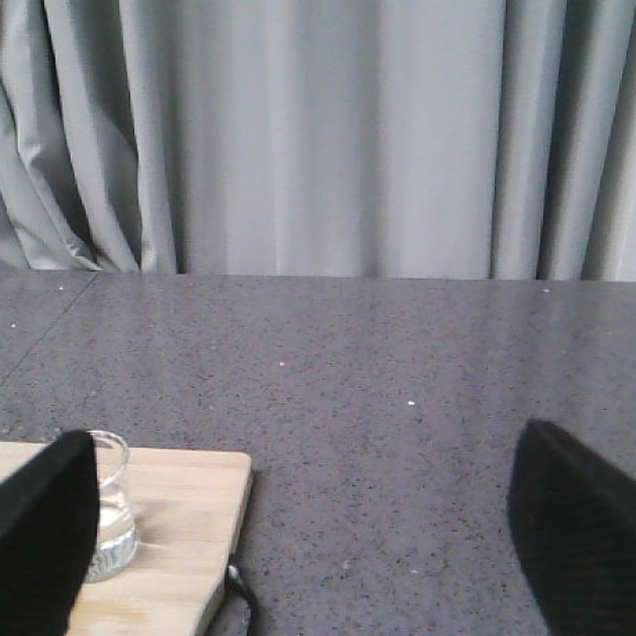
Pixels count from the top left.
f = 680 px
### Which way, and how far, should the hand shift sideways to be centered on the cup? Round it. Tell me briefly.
For the cup: 10 cm left.

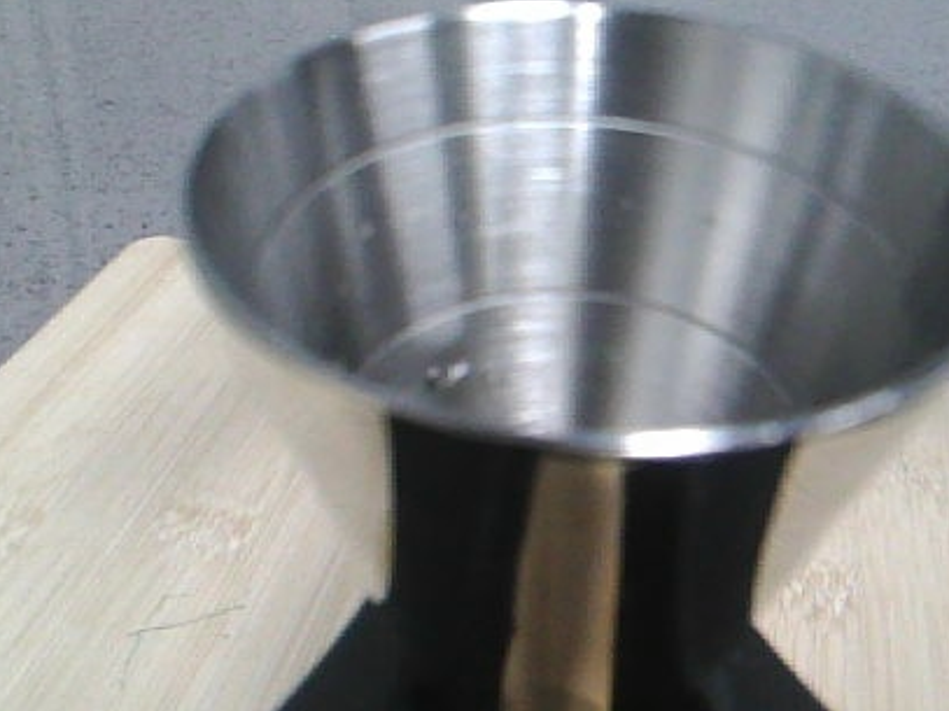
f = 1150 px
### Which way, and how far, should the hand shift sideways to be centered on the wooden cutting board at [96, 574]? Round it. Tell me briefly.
For the wooden cutting board: 9 cm left.

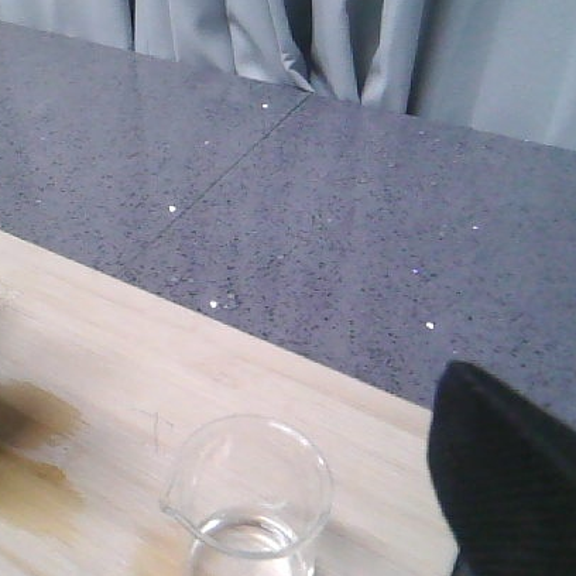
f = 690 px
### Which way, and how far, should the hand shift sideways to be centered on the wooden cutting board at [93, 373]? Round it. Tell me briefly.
For the wooden cutting board: 5 cm left.

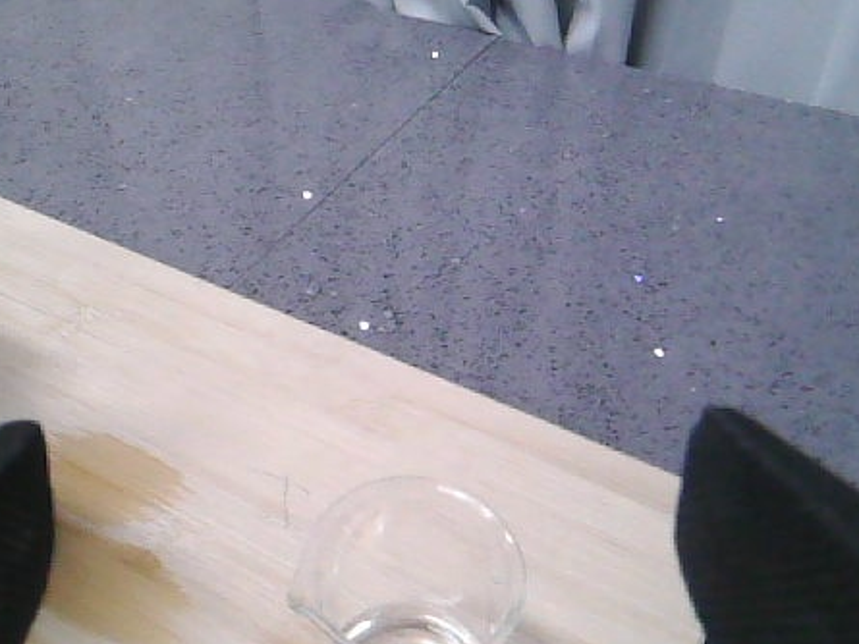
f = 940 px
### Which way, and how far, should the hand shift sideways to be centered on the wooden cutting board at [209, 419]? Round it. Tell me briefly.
For the wooden cutting board: 6 cm left.

